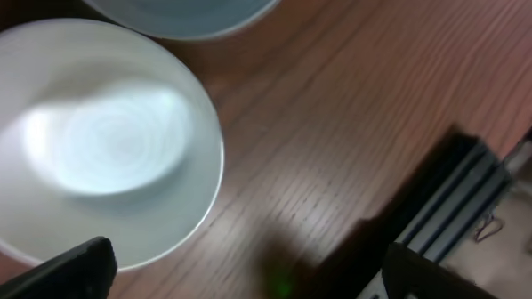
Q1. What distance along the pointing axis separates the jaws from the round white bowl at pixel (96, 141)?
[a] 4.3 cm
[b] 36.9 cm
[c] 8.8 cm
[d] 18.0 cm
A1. [c]

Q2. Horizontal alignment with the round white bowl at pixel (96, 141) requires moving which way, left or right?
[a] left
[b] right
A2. [a]

